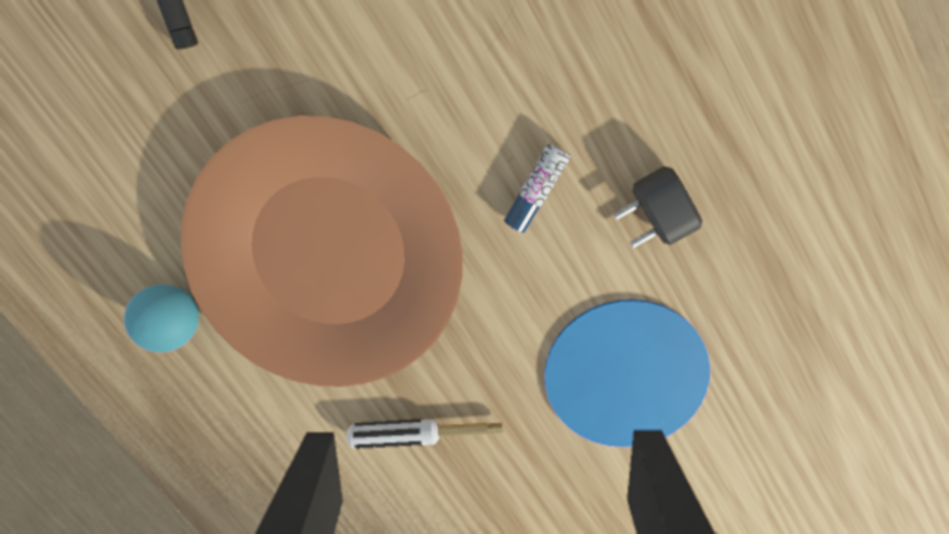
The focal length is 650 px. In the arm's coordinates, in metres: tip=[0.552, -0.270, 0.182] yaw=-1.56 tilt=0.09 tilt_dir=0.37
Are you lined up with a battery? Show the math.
Battery: at (537, 187)
Going straight down, the gripper lands at: (498, 195)
Gap right in the image: about 0.021 m
Gap up in the image: about 0.008 m
Image right, in the arm's axes = (cos(yaw), sin(yaw)) = (cos(-1.56), sin(-1.56)) = (0.011, -1.000)
Image up, in the arm's axes = (-sin(yaw), cos(yaw)) = (1.000, 0.011)
Move = gap right * image right + gap up * image up = 0.021 * (0.011, -1.000) + 0.008 * (1.000, 0.011) = (0.008, -0.021) m
Target = tip + move = (0.552, -0.270) + (0.008, -0.021) = (0.560, -0.291) m
Distance to move = sqrt(0.008^2 + (-0.021)^2) = 0.022 m
Lined up (within 0.02 m)? 0.022 >= 0.02, so no
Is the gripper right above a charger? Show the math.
Charger: at (663, 206)
Going straight down, the gripper lands at: (498, 195)
Gap right in the image: about 0.087 m
Gap up in the image: about -0.001 m
Image right, in the arm's axes = (cos(yaw), sin(yaw)) = (cos(-1.56), sin(-1.56)) = (0.011, -1.000)
Image up, in the arm's axes = (-sin(yaw), cos(yaw)) = (1.000, 0.011)
Move = gap right * image right + gap up * image up = 0.087 * (0.011, -1.000) + (-0.001) * (1.000, 0.011) = (0.000, -0.087) m
Target = tip + move = (0.552, -0.270) + (0.000, -0.087) = (0.552, -0.357) m
Distance to move = sqrt(0.000^2 + (-0.087)^2) = 0.087 m
Lined up (within 0.02 m)? 0.087 >= 0.02, so no
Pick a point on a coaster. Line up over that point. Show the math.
Coaster: at (626, 371)
Going straight down, the gripper lands at: (498, 195)
Gap right in the image: about 0.078 m
Gap up in the image: about -0.109 m
Image right, in the arm's axes = (cos(yaw), sin(yaw)) = (cos(-1.56), sin(-1.56)) = (0.011, -1.000)
Image up, in the arm's axes = (-sin(yaw), cos(yaw)) = (1.000, 0.011)
Move = gap right * image right + gap up * image up = 0.078 * (0.011, -1.000) + (-0.109) * (1.000, 0.011) = (-0.108, -0.079) m
Target = tip + move = (0.552, -0.270) + (-0.108, -0.079) = (0.444, -0.349) m
Distance to move = sqrt((-0.108)^2 + (-0.079)^2) = 0.134 m
Lined up before moving (within 0.02 m)? 0.134 >= 0.02, so no
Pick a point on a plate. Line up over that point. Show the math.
Plate: at (322, 251)
Going straight down, the gripper lands at: (498, 195)
Gap right in the image: about -0.103 m
Gap up in the image: about -0.032 m
Image right, in the arm's axes = (cos(yaw), sin(yaw)) = (cos(-1.56), sin(-1.56)) = (0.011, -1.000)
Image up, in the arm's axes = (-sin(yaw), cos(yaw)) = (1.000, 0.011)
Move = gap right * image right + gap up * image up = -0.103 * (0.011, -1.000) + (-0.032) * (1.000, 0.011) = (-0.033, 0.103) m
Target = tip + move = (0.552, -0.270) + (-0.033, 0.103) = (0.519, -0.167) m
Distance to move = sqrt((-0.033)^2 + 0.103^2) = 0.108 m
Lined up before moving (within 0.02 m)? 0.108 >= 0.02, so no
